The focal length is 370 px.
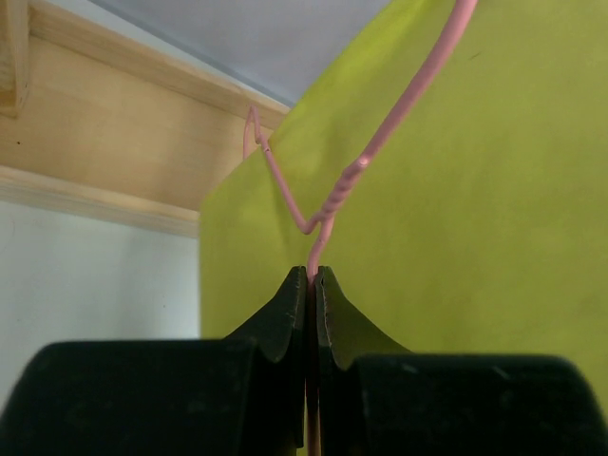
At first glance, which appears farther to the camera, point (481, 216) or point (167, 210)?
point (167, 210)

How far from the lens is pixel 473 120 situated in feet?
0.529

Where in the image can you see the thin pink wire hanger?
(380, 142)

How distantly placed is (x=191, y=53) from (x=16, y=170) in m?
0.360

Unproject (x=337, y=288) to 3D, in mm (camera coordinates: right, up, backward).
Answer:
(9, -19, -116)

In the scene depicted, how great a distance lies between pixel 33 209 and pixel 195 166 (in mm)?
199

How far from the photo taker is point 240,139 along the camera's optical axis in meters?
0.591

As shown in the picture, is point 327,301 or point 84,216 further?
point 84,216

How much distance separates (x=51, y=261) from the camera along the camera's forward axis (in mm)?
393

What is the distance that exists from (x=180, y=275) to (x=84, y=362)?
1.507ft

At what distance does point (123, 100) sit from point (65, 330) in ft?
0.991

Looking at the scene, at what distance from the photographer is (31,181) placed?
1.191ft

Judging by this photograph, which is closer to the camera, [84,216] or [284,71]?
[84,216]

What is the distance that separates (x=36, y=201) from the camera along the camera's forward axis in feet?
1.282

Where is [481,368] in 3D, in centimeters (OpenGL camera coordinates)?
(1.5, -1.2, -3.2)

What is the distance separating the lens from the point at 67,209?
0.408m

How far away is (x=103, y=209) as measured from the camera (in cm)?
41.2

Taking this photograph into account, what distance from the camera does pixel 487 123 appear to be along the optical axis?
15.8 cm

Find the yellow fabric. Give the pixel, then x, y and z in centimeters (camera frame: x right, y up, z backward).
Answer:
[475,247], at (6.8, -0.8, -15.0)
